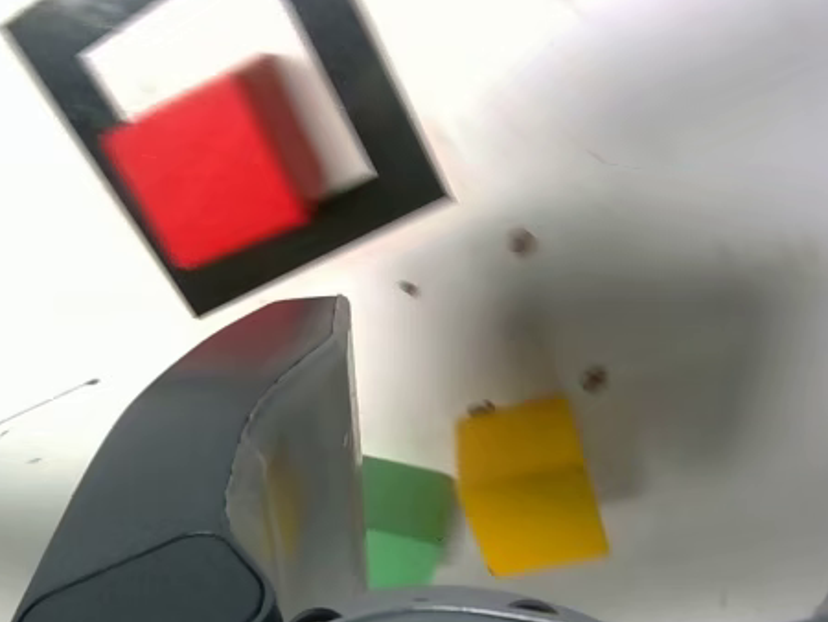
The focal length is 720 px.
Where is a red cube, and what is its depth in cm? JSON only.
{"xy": [219, 168], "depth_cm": 18.4}
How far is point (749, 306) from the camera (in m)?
0.224
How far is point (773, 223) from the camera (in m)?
0.211
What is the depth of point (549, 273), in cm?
22.8
